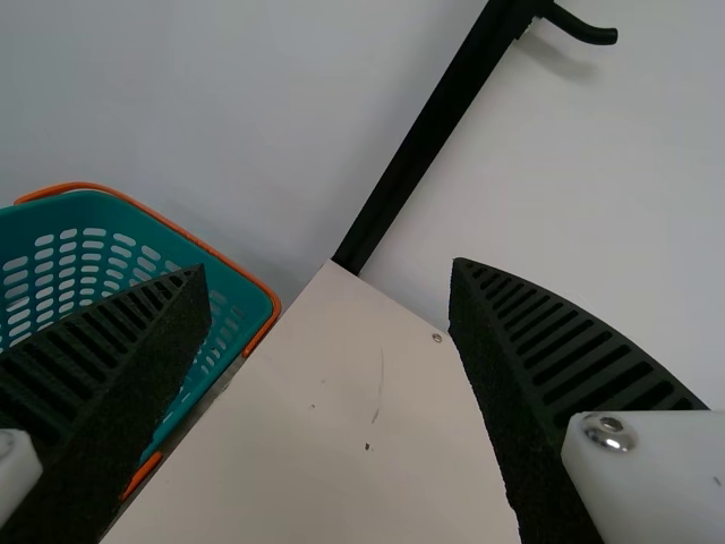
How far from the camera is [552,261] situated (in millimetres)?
575

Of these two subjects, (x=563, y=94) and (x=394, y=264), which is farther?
(x=394, y=264)

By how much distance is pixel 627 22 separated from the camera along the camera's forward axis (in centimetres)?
45.1

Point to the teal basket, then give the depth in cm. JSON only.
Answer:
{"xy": [96, 245], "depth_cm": 56.1}

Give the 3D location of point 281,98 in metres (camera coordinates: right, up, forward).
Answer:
(-0.104, 0.214, 0.564)

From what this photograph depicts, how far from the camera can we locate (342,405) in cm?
40.9

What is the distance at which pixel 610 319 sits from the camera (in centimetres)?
59.1

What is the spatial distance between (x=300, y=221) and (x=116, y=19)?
1.164ft

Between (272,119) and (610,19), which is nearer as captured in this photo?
(610,19)

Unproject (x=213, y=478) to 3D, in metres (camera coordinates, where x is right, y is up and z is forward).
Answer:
(-0.104, -0.150, 0.307)

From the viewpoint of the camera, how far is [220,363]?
406 mm

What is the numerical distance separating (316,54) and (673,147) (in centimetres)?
42.3

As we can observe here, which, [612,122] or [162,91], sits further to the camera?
[162,91]

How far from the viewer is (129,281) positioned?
0.597 m

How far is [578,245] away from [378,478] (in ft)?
1.250

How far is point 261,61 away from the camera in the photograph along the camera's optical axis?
21.66 inches

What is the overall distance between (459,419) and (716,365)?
0.380 meters

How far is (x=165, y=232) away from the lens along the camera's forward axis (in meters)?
0.559
